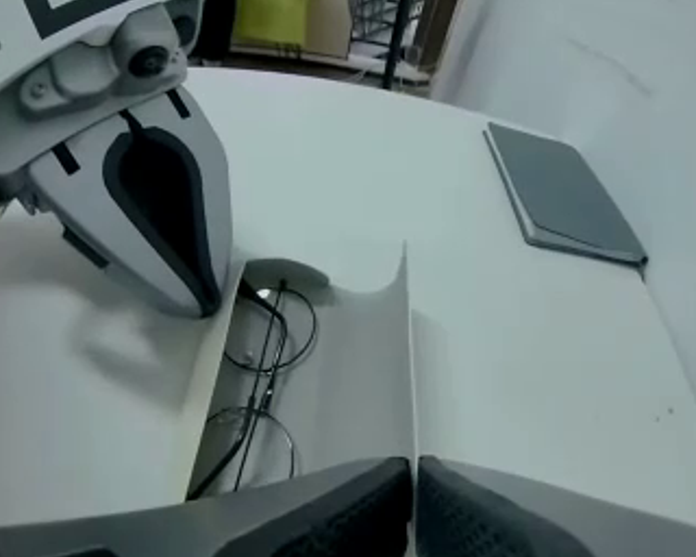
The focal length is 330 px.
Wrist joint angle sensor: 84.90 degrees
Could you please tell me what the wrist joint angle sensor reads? The wrist joint angle sensor reads 84.90 degrees.
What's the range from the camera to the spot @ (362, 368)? 0.181 m
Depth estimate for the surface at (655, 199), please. 0.255 m
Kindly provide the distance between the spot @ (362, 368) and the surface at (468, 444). 0.073 m
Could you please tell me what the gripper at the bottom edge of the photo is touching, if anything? The upright flap of the open box
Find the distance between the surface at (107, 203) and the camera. 0.132 m
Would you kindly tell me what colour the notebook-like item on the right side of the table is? It is dark grey.
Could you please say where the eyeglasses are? The eyeglasses are inside the open box on the table.
